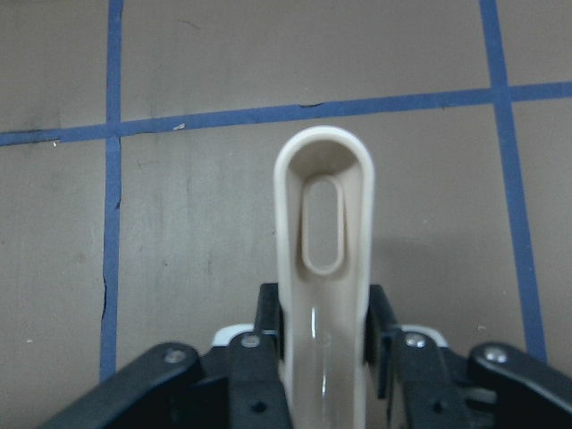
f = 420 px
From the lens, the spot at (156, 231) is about 25.6 centimetres away.
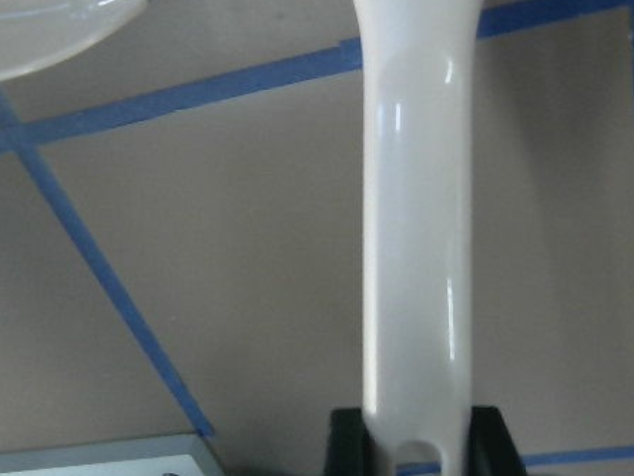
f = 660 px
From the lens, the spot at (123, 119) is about 25.5 centimetres away.
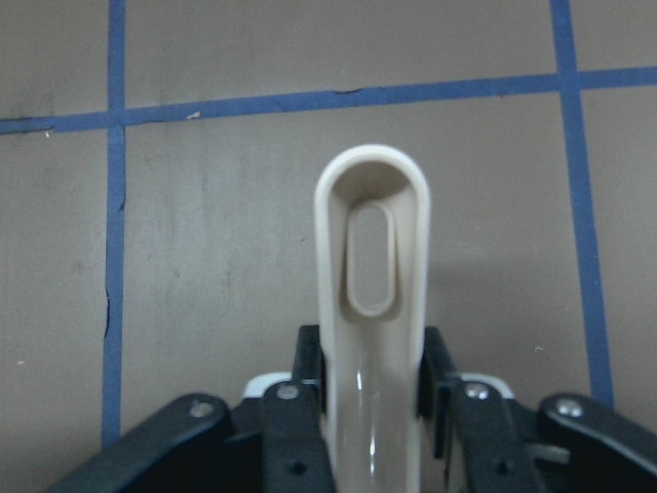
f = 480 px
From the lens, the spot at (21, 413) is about 25.1 centimetres away.
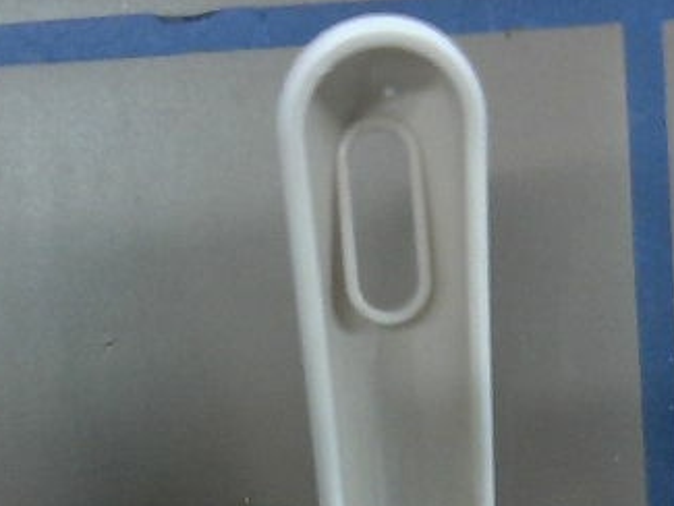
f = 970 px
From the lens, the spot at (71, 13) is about 24.3 centimetres away.
